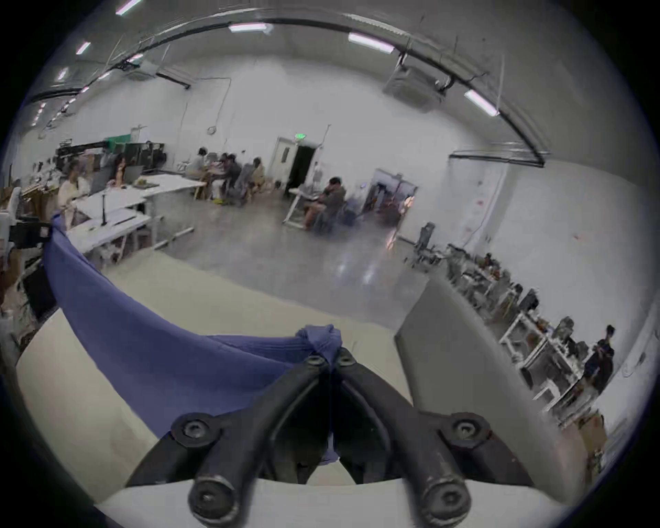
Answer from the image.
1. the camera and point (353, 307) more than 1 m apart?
Yes.
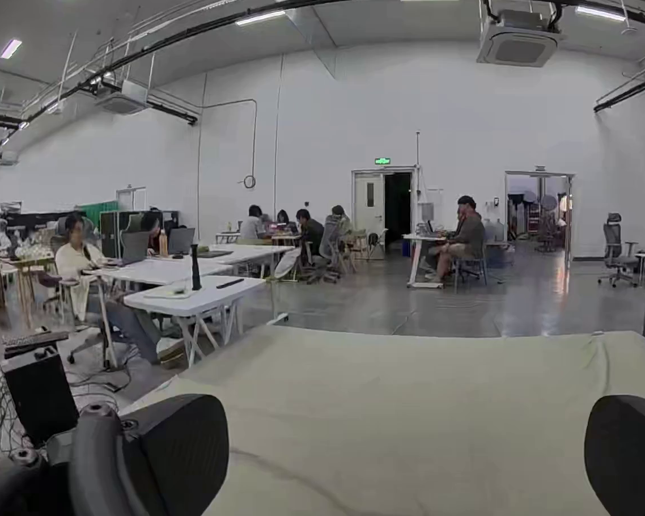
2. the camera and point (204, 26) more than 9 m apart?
No.
